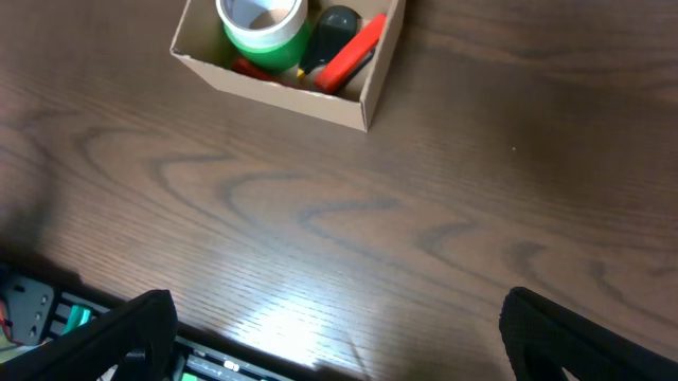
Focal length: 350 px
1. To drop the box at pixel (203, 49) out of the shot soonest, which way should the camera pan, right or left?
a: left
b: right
b
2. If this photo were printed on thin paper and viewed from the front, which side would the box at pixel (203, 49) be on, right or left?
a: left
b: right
a
